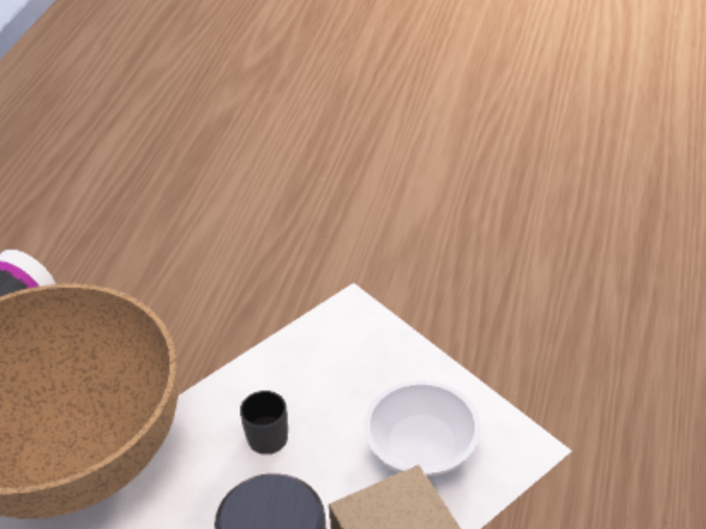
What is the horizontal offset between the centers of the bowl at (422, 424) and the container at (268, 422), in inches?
4.7 in
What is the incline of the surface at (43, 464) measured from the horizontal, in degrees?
0°
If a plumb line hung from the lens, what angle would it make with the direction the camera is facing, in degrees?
47°
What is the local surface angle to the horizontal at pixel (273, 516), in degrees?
0°
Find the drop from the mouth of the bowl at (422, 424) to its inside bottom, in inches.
0.8 in
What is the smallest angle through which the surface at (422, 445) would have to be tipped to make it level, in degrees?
0°
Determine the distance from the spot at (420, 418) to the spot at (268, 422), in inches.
4.7 in
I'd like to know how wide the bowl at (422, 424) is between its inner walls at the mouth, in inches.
3.1 in
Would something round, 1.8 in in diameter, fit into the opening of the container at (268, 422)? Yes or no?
no
